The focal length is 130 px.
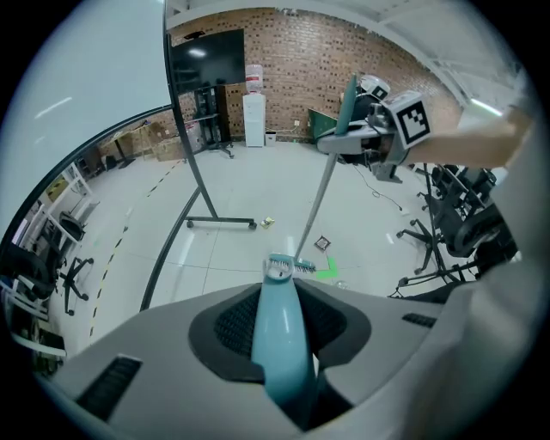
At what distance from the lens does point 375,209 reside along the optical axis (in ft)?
3.87

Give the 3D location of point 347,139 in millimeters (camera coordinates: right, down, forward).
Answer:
(111, -121, 169)

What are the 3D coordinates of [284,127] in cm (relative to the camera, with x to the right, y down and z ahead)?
(15.6, -165.3, 210.8)

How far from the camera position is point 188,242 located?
2.778 feet

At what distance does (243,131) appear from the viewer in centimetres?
213.7

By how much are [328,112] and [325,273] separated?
257.8 cm

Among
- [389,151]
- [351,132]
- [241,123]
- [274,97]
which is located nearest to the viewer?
[389,151]

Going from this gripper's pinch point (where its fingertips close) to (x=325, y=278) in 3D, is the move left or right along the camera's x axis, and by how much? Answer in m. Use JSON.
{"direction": "right", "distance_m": 0.298}

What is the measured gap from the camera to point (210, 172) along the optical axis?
1.48 metres

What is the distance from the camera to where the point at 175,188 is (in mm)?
1258

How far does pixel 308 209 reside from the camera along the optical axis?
113.0 cm

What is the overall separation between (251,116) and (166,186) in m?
1.54

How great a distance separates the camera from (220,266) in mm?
761

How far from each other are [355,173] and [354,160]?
1799 millimetres

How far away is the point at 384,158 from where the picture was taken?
0.525ft

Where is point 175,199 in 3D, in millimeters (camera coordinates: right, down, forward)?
(-1038, -182, 1139)

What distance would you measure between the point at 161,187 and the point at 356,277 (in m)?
2.16

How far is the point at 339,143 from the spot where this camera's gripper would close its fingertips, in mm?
207

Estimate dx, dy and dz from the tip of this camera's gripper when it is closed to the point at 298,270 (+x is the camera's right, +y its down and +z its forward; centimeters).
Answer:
(13.2, 28.0, 66.7)

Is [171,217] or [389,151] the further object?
[171,217]

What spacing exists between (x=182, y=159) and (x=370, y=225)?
2.72 metres

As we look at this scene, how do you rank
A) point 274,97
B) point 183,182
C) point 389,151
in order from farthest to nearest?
point 274,97, point 183,182, point 389,151

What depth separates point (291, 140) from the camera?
89.79 inches

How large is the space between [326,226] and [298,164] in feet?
3.42

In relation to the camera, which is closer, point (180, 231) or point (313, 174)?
point (180, 231)

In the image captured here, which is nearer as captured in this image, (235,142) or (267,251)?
(267,251)

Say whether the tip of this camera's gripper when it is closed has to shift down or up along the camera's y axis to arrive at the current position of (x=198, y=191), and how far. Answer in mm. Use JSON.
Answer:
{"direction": "up", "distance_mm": 198}
